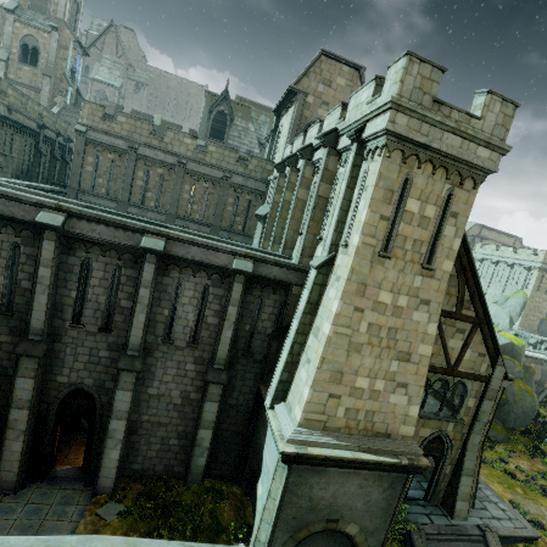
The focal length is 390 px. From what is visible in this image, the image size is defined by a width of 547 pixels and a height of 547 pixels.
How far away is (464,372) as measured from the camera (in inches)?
617

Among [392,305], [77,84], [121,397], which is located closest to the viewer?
[392,305]

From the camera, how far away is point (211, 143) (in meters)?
29.6

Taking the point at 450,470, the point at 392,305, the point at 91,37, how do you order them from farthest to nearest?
the point at 91,37
the point at 450,470
the point at 392,305

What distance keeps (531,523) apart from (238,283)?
19765 millimetres

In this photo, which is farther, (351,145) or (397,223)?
(351,145)

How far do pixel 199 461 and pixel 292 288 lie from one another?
7.98 metres

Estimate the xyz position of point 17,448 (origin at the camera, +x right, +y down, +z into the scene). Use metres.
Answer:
(-9.03, 6.30, 14.22)

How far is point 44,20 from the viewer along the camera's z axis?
46808mm

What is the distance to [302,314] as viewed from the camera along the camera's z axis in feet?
44.0

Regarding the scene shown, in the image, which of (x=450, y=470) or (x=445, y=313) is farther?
(x=450, y=470)

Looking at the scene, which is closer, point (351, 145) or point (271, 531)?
point (271, 531)

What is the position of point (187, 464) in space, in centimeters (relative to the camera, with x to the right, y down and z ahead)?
(-360, 807, 1605)

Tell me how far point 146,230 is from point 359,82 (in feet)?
67.8

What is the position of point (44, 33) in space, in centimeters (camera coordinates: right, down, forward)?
(-2375, -2490, 4662)

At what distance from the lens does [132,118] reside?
28.6 m

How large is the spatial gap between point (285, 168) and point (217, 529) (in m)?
20.0

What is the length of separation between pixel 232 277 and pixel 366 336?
5871 mm

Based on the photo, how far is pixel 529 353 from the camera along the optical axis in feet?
130

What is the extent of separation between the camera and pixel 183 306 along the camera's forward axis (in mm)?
15570

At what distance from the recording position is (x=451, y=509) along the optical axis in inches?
626

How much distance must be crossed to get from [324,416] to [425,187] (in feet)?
25.8

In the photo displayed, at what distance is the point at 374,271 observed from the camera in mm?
12053
